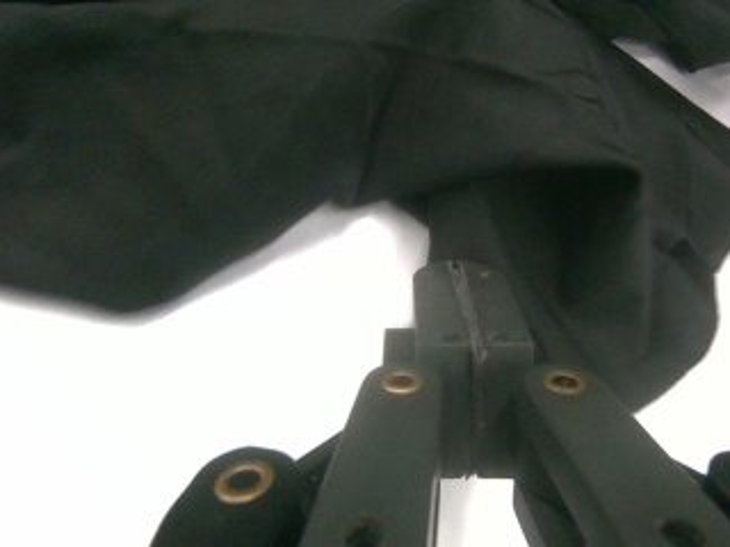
the spot at pixel (x=156, y=110) z distance from camera ... 12 cm
camera-to-spot at pixel (x=544, y=71) distance ... 18 cm
the spot at pixel (x=457, y=231) distance from viewpoint ... 14 cm
Distance (the spot at pixel (x=156, y=110), the spot at pixel (x=466, y=69)) ... 10 cm
depth to the black garment at (x=265, y=112) ... 13 cm
Euclidean distance the black garment at (x=265, y=112) to the spot at pixel (x=669, y=231) ... 15 cm
camera-nearest of the spot at pixel (x=653, y=475) and the spot at pixel (x=201, y=436) ... the spot at pixel (x=653, y=475)
